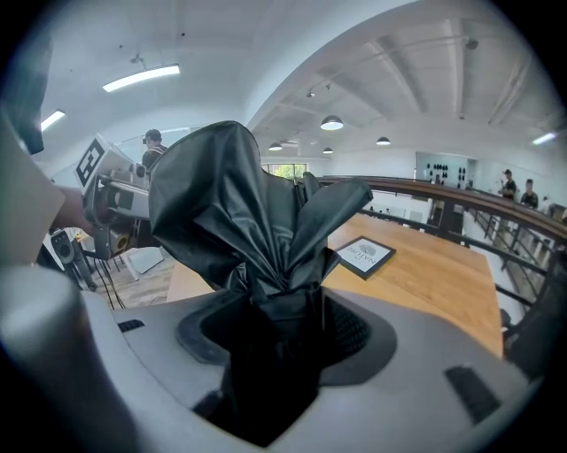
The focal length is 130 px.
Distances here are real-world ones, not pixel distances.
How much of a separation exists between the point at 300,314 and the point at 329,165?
7494 mm

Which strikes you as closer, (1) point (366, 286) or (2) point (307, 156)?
(1) point (366, 286)

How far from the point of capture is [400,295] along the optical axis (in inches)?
9.24

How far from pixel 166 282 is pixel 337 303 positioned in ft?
7.110

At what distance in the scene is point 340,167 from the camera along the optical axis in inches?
239.95

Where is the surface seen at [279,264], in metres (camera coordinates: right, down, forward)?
(-0.004, 0.030, 0.093)

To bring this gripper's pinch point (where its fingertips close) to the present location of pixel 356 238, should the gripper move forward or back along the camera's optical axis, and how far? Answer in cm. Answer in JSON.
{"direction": "forward", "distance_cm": 38.5}

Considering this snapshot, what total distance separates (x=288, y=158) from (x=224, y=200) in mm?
5855

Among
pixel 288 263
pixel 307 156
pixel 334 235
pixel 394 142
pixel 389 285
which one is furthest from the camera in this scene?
pixel 307 156

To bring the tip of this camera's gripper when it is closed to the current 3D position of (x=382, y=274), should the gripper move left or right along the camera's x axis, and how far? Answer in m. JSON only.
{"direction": "right", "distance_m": 0.272}

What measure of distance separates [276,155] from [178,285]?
5.497 meters

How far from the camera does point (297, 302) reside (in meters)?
0.087

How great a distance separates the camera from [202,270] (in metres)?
0.090

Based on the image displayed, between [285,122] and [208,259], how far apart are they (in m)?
5.773

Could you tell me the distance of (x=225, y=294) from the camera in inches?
3.28

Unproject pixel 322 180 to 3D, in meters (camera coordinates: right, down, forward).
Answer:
(0.314, -0.366, 1.077)

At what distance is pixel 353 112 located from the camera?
349.5cm

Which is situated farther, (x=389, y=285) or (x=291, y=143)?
(x=291, y=143)

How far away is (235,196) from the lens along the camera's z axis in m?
0.090

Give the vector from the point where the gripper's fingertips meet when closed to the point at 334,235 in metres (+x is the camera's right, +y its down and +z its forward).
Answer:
(0.214, 0.000, 0.441)

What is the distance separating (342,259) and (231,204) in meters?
0.377

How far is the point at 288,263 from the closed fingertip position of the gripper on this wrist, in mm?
30

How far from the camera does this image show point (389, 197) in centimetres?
430.3

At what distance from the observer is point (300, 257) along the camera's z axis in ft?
0.299

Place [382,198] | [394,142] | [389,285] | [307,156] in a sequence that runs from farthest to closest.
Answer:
[307,156]
[382,198]
[394,142]
[389,285]

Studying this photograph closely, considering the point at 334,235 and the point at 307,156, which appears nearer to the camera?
the point at 334,235

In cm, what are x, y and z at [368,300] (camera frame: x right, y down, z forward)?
(5.4, 5.1, 7.3)
